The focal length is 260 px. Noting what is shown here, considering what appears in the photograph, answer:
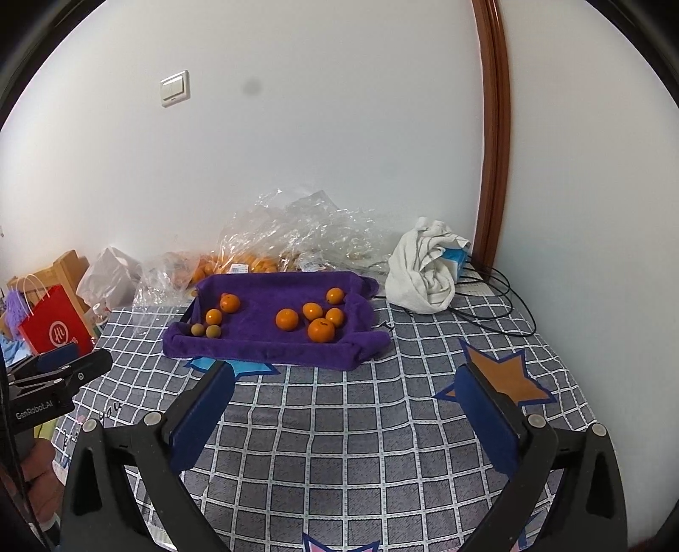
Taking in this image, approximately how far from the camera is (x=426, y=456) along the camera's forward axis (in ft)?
0.816

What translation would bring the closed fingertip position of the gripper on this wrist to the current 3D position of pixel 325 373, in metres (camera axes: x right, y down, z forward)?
(-0.030, 0.088, 0.246)

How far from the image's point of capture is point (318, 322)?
0.409 meters

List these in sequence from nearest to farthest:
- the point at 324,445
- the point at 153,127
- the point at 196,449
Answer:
the point at 196,449, the point at 324,445, the point at 153,127

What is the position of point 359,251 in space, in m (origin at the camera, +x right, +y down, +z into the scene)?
(0.034, -0.088, 0.611)

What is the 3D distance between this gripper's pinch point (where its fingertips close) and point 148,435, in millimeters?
98

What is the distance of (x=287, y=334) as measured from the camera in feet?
1.441

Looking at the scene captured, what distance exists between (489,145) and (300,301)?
1.939 ft

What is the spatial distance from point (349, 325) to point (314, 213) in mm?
319

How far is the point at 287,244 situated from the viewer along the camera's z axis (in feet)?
2.024

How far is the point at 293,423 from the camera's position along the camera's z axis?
0.303m

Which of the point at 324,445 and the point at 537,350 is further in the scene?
the point at 537,350

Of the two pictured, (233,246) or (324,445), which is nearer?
(324,445)

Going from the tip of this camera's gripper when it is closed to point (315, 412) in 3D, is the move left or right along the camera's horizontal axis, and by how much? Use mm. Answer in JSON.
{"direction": "left", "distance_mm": 39}

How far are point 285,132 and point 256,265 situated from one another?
325mm

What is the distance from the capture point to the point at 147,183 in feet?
1.795

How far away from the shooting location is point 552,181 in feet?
1.193

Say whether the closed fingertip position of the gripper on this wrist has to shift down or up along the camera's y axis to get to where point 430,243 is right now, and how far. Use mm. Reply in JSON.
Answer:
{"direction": "up", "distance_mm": 122}

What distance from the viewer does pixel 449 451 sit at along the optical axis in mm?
249

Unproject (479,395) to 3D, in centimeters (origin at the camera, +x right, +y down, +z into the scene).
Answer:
(5.1, 4.1, 8.5)

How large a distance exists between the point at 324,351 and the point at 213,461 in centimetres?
22.5

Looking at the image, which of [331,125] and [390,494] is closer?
[390,494]

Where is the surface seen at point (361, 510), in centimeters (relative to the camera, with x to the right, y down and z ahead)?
(1.7, 23.7, 20.6)

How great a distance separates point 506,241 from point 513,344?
31.2 cm

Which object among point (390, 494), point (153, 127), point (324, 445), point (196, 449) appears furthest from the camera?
point (153, 127)

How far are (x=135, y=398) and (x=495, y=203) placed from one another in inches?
34.99

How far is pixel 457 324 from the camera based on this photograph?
44.1 cm
